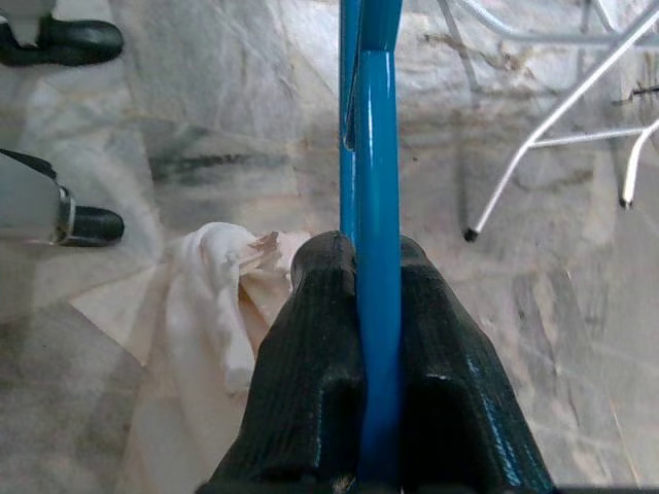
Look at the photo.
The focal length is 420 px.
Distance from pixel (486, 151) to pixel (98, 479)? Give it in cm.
102.7 cm

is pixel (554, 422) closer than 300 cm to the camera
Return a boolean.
True

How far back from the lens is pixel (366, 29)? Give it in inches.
2.8 in

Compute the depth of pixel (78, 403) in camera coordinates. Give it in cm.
70.2 cm

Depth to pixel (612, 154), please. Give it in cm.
114.0 cm

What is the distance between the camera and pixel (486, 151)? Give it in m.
0.992 m

